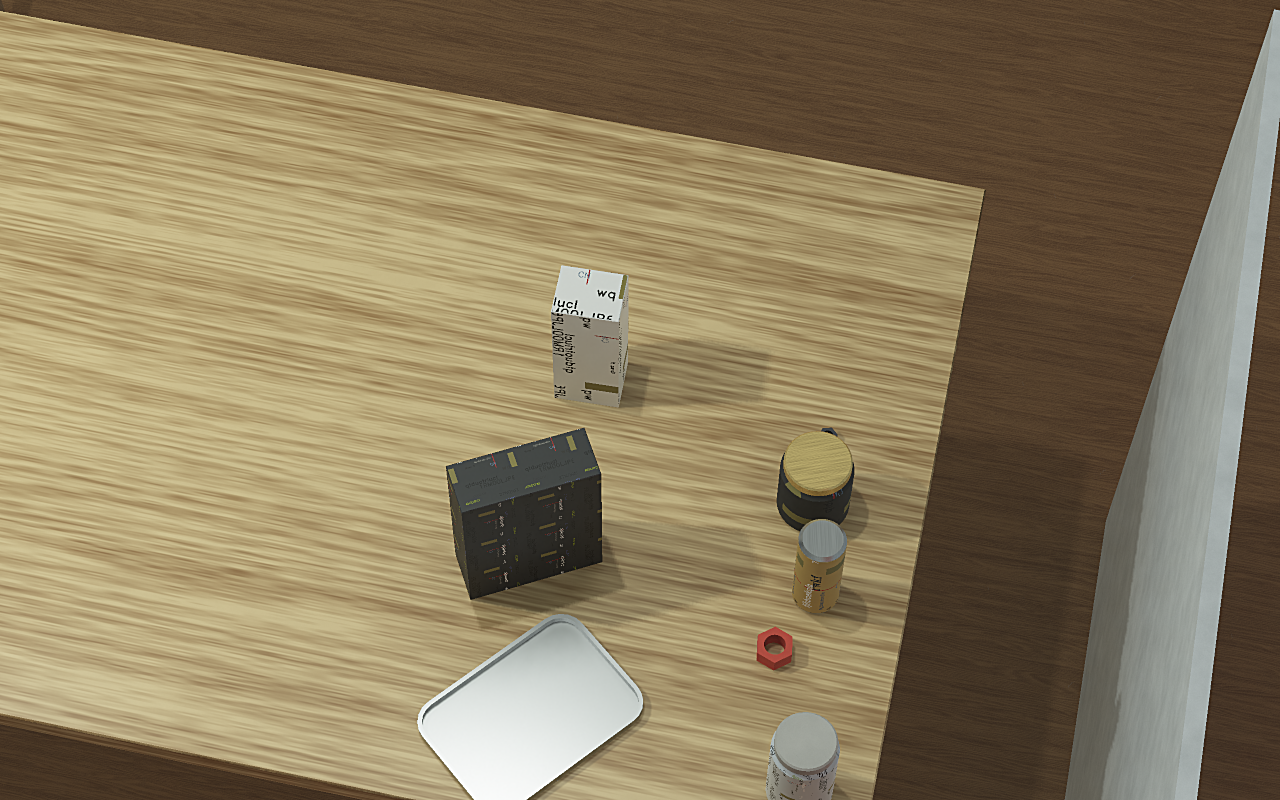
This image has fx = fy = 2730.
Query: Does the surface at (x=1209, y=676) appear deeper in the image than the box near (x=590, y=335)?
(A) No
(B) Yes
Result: (A)
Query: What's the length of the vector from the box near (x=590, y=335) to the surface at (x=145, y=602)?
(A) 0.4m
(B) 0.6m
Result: (B)
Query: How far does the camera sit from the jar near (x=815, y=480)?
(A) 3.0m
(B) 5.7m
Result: (A)
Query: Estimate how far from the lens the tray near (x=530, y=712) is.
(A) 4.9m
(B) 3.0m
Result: (B)
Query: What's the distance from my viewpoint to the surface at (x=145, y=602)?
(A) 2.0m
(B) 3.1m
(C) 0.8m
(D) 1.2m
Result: (B)
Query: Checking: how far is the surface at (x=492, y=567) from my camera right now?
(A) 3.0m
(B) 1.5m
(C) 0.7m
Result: (A)
